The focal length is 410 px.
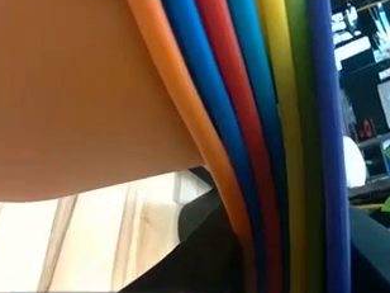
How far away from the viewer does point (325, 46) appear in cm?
6.0

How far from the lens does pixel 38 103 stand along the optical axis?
8.2 centimetres

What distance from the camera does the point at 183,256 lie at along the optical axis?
0.070 m

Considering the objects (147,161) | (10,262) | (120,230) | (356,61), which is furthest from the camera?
(356,61)

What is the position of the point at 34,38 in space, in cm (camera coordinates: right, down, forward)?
(-2.8, -1.9, 7.6)

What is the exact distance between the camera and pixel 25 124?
0.279 feet

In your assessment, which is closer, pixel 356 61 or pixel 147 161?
pixel 147 161

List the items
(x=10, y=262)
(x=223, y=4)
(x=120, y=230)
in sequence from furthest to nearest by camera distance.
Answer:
(x=120, y=230) > (x=10, y=262) > (x=223, y=4)

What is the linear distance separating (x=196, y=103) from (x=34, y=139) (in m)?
0.038

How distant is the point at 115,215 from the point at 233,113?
35.7 cm

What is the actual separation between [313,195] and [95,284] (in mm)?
332

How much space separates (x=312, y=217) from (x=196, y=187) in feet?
1.532

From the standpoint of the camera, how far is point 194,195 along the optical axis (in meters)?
0.524

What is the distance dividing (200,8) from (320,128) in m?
0.026

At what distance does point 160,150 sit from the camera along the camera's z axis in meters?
0.081

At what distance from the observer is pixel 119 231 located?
1.330ft

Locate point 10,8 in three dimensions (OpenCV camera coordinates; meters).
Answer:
(-0.032, -0.024, 0.075)

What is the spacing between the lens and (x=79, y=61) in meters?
0.076

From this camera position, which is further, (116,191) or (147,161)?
(116,191)

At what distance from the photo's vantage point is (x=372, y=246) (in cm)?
7.0

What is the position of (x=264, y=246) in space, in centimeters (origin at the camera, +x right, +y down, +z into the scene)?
(1.3, 1.8, 7.5)

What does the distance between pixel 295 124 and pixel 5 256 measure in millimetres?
298
